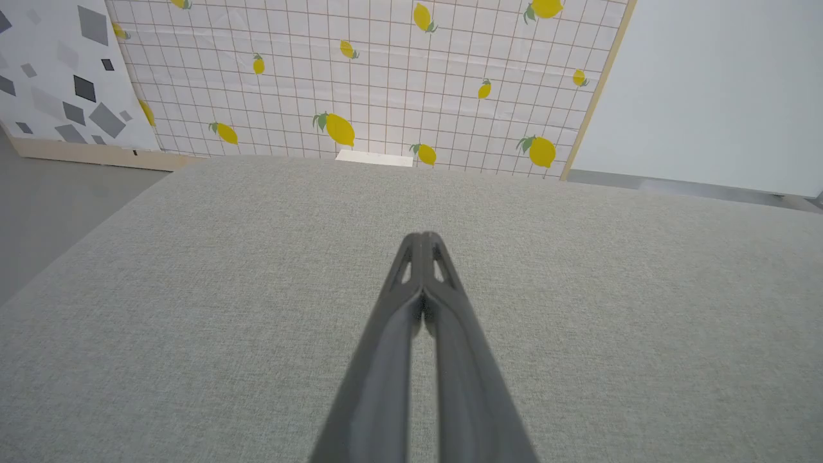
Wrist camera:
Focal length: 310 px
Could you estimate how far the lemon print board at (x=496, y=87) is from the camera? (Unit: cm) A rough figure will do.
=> 82
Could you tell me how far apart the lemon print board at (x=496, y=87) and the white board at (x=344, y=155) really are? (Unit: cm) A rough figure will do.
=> 46
